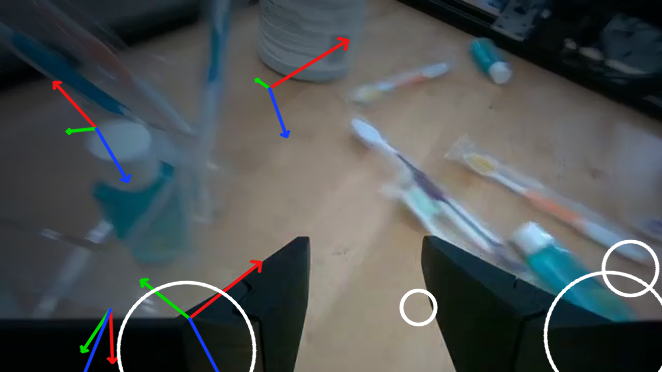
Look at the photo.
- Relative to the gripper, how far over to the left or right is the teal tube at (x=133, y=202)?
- left 102 mm
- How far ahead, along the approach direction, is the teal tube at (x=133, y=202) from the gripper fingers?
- about 44 mm
